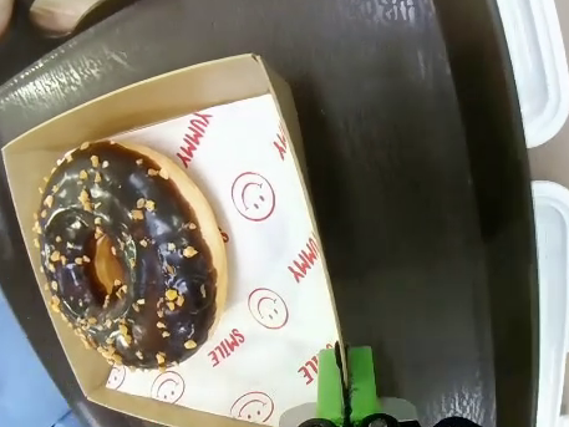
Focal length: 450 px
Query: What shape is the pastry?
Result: A round ring
Query: How long would a straight line from the spot at pixel <380, 232> to the spot at pixel <432, 369> be? (Unit: m) No need to be exact.
Result: Roughly 0.07 meters in a straight line.
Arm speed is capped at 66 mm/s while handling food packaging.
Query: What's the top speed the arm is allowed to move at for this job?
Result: The arm may move at up to 66 mm/s.
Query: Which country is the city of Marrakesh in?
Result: Marrakesh is in Morocco.
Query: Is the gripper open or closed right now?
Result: The gripper looks closed, with its green tips together at the box's edge.
Query: Which of the chocolate donut at <130, 255> and the spot at pixel <19, 81> is at the greater distance from the camera?
Result: That would be the spot at pixel <19, 81>.
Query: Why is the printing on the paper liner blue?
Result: It's actually red.
